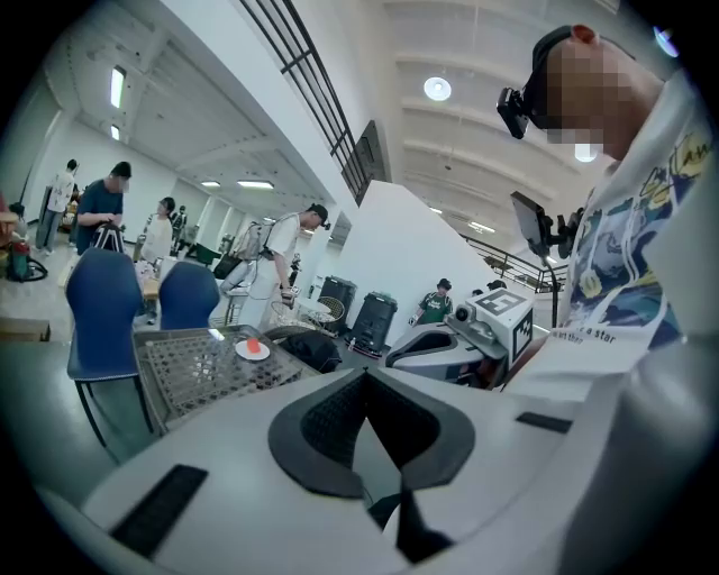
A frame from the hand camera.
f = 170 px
> How distant is point 272,180 from point 431,242, in metres? Roughly is fine.
The distance is about 3.9 m.
> How far does the camera sit from the slice at 255,347, in metres? Roughly is fine.
It's about 0.7 m away.
> Compare the depth of point 465,354 and point 272,180. Which is farther?
Point 272,180 is deeper.
